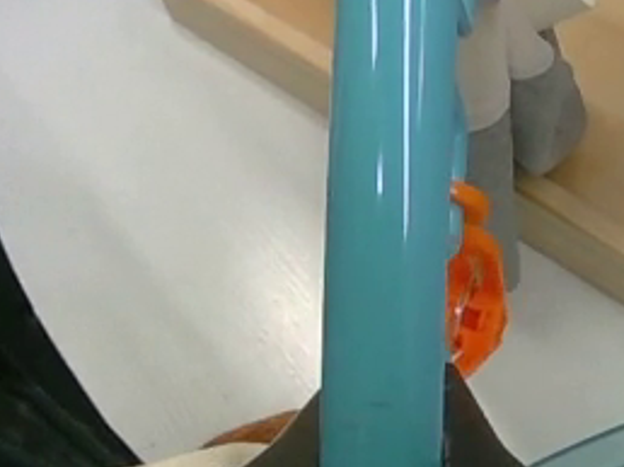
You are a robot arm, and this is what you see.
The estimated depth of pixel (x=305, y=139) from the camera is 58.2 cm.
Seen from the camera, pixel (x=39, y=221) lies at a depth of 58.7 cm.
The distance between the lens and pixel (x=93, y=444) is 28.3 cm.
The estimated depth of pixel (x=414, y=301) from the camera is 9.1 cm.
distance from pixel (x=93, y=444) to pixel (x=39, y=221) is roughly 32.6 cm
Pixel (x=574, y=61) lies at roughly 57.2 cm from the camera.
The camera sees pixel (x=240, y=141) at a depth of 58.9 cm.
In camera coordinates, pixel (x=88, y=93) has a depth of 62.5 cm.
